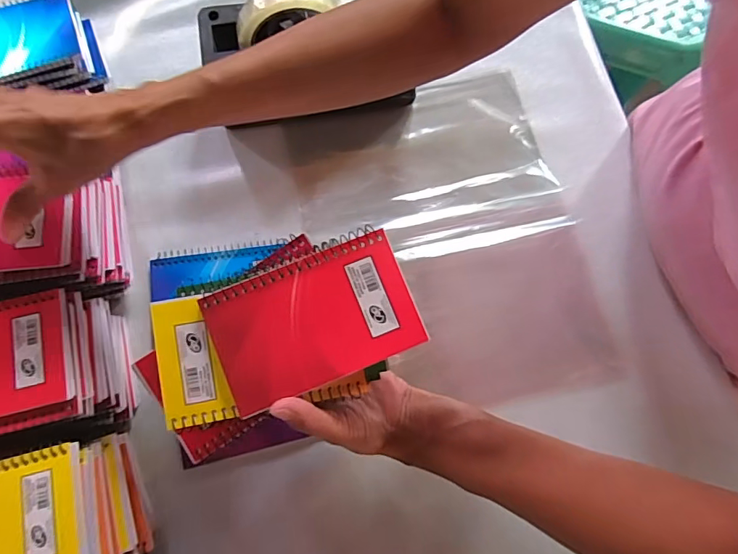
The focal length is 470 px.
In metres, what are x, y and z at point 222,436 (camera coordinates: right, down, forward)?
(-0.102, 0.109, 0.322)

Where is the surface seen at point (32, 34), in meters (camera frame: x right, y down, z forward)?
(-0.333, -0.240, 0.424)

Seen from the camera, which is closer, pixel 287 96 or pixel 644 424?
pixel 287 96

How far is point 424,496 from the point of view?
41.8 cm

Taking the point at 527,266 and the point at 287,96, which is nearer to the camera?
the point at 287,96

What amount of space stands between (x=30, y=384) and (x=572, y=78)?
22.84 inches

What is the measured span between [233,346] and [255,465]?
0.155 m

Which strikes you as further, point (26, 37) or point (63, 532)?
point (26, 37)

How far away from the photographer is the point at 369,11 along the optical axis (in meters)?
0.296

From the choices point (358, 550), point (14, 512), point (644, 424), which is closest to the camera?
point (14, 512)

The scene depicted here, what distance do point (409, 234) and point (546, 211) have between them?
0.457ft

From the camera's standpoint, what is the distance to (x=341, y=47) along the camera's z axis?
0.292 meters

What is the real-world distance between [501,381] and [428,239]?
0.144 metres

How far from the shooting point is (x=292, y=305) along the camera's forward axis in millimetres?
304

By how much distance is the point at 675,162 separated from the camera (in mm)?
394

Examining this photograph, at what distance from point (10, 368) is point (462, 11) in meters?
0.388

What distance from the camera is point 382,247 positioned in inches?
12.45

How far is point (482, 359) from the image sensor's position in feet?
1.430

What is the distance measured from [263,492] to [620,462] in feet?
0.869

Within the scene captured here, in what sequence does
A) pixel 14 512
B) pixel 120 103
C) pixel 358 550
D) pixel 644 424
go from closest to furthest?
1. pixel 120 103
2. pixel 14 512
3. pixel 358 550
4. pixel 644 424

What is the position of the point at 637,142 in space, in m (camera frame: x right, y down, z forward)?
(0.261, -0.134, 0.480)

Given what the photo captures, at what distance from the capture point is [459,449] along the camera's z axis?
331 millimetres

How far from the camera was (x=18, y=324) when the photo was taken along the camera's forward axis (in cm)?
32.1
